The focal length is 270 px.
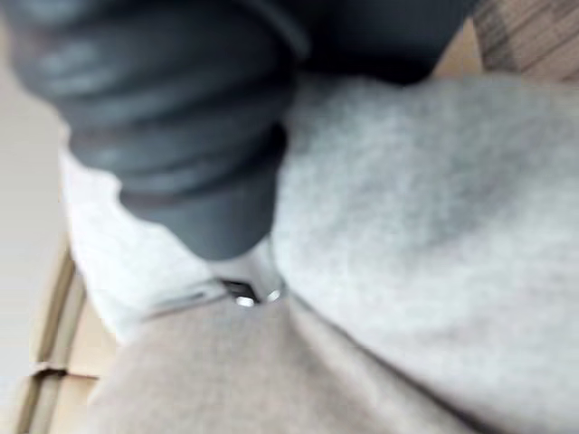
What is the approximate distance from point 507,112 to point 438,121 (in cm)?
1.6

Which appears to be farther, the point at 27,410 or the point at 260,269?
the point at 27,410

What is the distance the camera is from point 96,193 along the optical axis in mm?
84

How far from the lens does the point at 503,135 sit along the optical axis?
6.5 cm

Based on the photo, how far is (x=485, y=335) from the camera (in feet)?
0.208

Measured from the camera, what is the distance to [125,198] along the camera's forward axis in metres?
0.057

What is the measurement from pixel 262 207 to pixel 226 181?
0.013 m

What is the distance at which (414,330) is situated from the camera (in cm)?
7.0

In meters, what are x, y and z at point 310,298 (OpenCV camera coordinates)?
(0.009, 0.022, 0.084)

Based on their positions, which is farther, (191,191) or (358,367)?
(358,367)

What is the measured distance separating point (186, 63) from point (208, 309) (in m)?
0.088

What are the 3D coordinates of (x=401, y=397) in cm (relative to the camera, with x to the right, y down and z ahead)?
(3.1, 4.5, 7.2)

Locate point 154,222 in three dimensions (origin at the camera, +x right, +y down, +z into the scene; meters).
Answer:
(-0.027, -0.001, 0.058)

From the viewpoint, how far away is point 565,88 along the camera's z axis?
2.54 inches

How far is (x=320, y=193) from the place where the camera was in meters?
0.072

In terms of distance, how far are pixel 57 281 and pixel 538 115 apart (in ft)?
3.054

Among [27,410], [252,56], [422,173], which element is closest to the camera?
[252,56]

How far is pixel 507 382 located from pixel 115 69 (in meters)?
0.101

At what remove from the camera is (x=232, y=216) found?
0.062 meters

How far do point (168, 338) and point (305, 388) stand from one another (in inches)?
2.23

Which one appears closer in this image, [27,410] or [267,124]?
[267,124]

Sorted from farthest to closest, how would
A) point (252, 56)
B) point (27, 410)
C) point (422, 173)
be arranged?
point (27, 410) > point (422, 173) > point (252, 56)

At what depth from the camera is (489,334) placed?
0.207 feet
